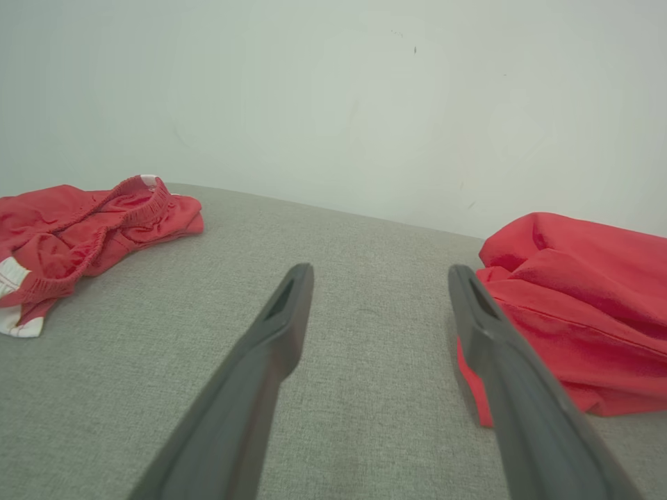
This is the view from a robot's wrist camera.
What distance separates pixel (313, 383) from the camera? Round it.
About 23cm

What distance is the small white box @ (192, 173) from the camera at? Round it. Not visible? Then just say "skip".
skip

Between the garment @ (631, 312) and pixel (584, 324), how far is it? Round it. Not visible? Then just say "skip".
About 5cm

